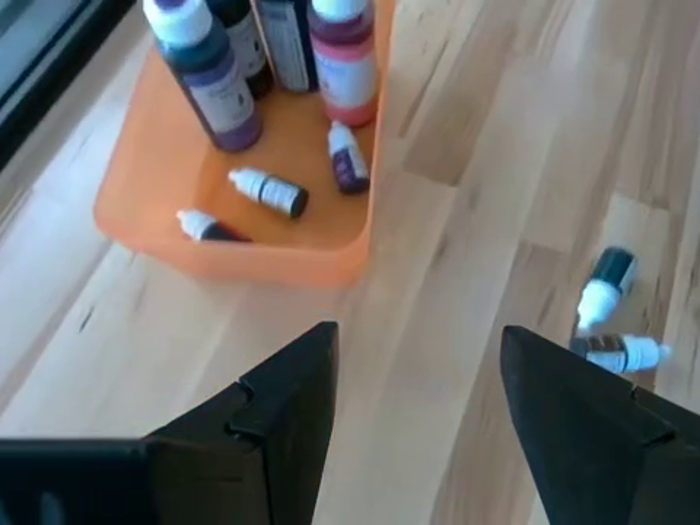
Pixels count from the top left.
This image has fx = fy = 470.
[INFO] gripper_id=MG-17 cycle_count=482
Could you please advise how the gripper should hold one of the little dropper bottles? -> Gently, around the body.
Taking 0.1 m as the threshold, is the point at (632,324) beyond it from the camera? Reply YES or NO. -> YES
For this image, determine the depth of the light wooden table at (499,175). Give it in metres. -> 0.296 m
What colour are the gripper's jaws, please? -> The gripper's jaws are black.
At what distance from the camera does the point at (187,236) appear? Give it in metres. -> 0.287 m
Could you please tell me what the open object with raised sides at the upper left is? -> It is a plastic tray holding several bottles.
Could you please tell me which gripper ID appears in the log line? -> MG-17
